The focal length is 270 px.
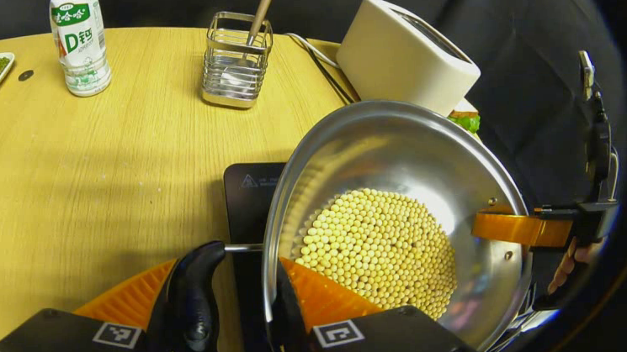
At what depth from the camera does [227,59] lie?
0.945 ft

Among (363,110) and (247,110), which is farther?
(247,110)

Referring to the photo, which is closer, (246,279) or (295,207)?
(246,279)

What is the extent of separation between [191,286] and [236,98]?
0.262 metres

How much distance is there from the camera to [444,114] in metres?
0.367

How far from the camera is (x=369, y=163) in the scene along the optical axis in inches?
9.49

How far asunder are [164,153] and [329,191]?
175 millimetres

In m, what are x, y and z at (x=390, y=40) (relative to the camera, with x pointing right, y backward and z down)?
(0.129, -0.339, -0.210)

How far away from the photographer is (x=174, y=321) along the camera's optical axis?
8.4 cm

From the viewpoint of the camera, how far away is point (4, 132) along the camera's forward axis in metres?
0.157

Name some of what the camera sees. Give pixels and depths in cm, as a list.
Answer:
- pot (395, 210): 25.4 cm

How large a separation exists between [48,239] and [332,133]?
0.872 ft

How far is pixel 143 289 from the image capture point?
93 millimetres

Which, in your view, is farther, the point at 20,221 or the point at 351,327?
the point at 20,221

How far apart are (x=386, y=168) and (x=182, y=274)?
203 millimetres

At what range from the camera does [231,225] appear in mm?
184

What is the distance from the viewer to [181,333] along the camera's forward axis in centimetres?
8.1

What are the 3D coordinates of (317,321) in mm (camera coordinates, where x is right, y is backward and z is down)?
(7, -89, 62)
